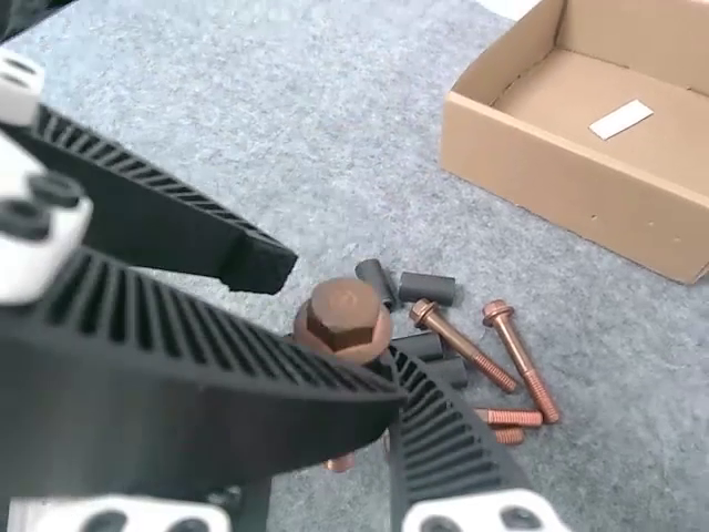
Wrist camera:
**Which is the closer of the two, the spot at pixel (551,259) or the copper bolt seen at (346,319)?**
That would be the copper bolt seen at (346,319).

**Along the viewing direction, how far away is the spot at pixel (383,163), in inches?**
That's 15.4 in.

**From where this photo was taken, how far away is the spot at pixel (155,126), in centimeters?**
43.7 cm or so.

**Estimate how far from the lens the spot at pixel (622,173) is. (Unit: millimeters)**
282 mm from the camera.

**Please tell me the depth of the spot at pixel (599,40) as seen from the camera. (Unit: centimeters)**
The camera is 41.9 cm from the spot at pixel (599,40).

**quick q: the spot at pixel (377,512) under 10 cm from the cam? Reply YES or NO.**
NO.

